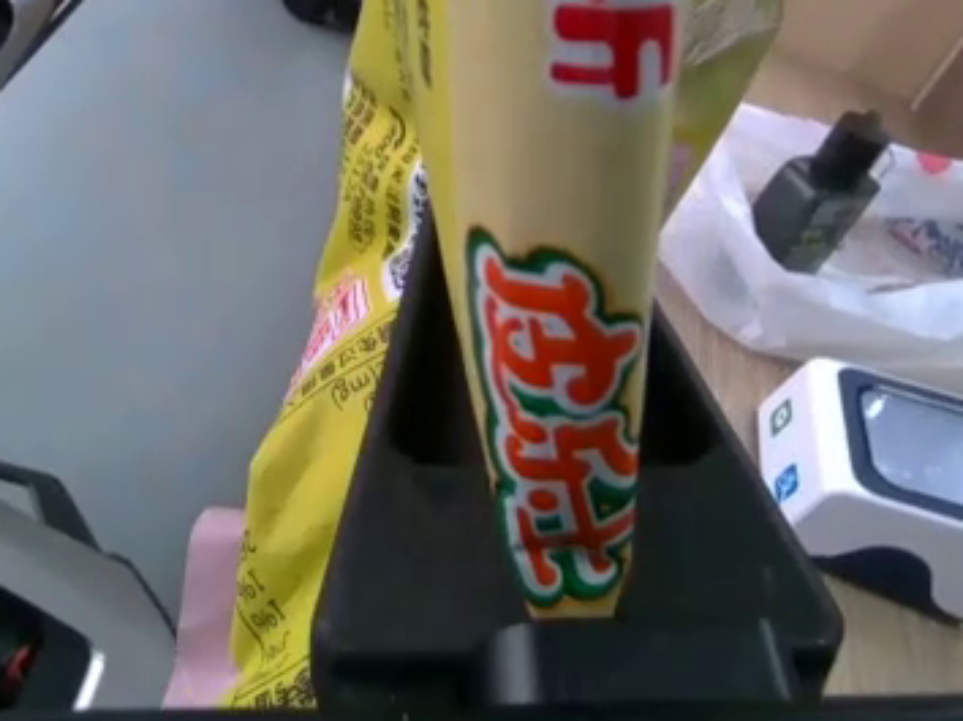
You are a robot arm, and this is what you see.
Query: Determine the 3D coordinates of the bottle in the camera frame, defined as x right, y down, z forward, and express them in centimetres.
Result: (22.0, -2.2, 51.9)
